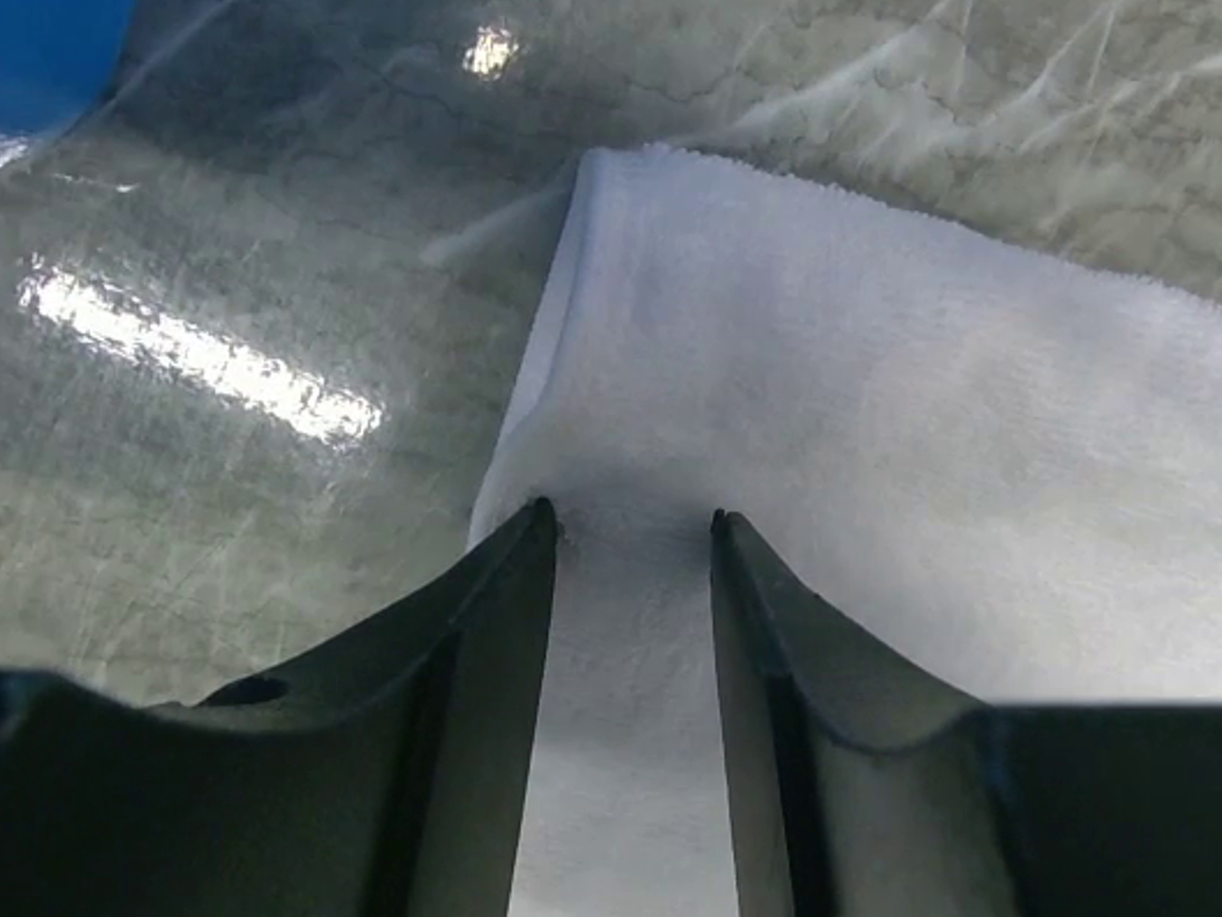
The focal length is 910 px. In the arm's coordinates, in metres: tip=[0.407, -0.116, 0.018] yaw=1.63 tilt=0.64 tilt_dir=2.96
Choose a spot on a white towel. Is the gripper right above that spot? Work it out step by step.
White towel: at (901, 441)
Where the gripper would land: (628, 525)
Offset right in the picture ≈ 0.046 m
Offset up in the picture ≈ 0.013 m
Picture right, in the arm's axes = (cos(yaw), sin(yaw)) = (cos(1.63), sin(1.63)) = (-0.059, 0.998)
Picture up, in the arm's axes = (-sin(yaw), cos(yaw)) = (-0.998, -0.059)
Move = offset right × picture right + offset up × picture up = 0.046 × (-0.059, 0.998) + 0.013 × (-0.998, -0.059) = (-0.016, 0.045) m
Target = tip + move = (0.407, -0.116) + (-0.016, 0.045) = (0.391, -0.071) m
Distance to move = √((-0.016)² + 0.045²) = 0.048 m
Lined up (within 0.02 m)? 0.048 ≥ 0.02, so no
